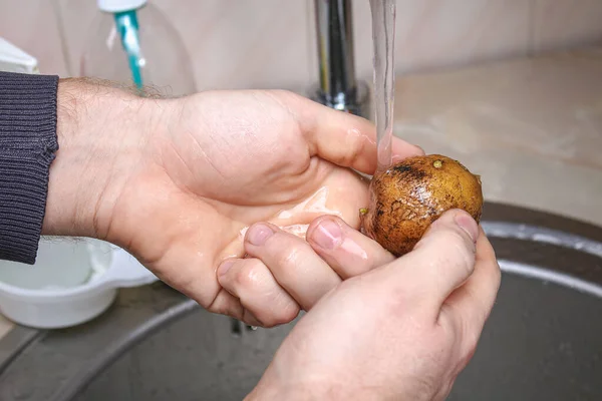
What's the span of the faucet base along its longest direction? Answer in a sentence.
At its longest, the faucet base measures roughly 4.1 cm.

If I'm looking through this camera, how far away is the faucet base? Answer in a sentence.
From the lens, the faucet base is about 74.1 cm away.

